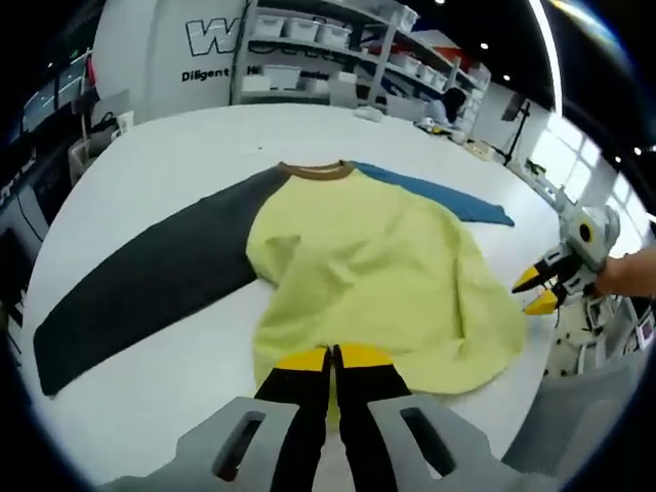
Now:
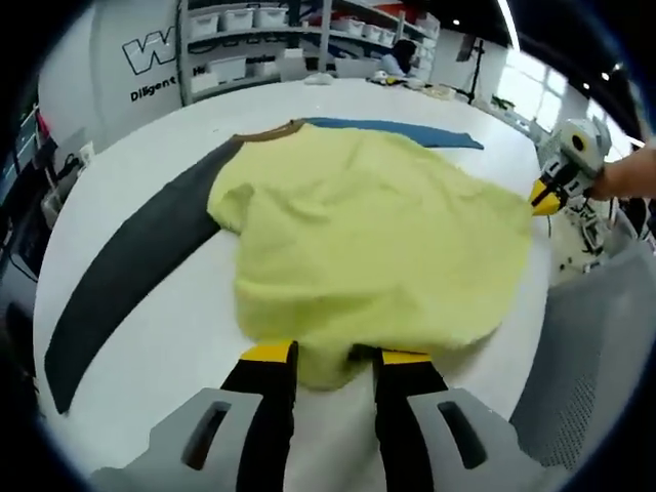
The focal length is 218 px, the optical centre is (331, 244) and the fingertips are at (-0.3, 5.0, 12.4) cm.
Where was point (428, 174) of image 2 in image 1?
[457, 256]
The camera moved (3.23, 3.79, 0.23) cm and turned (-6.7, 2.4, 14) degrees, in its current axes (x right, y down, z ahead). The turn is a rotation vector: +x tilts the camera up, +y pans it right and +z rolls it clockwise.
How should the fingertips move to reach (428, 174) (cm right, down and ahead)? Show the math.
Same point in image 1: (457, 256)
Lens distortion: too large to triangulate
Estimated depth ≈ 24.6 cm
Right of the camera ≈ 12.3 cm
Down from the camera ≈ -8.9 cm
From the fingertips = (right, down, depth) − fingertips = (12.3, -8.9, 24.6) − (-0.3, 5.0, 12.4) = (12.6, -13.9, 12.2) cm
If I closed now, would that point be between the fingertips? no
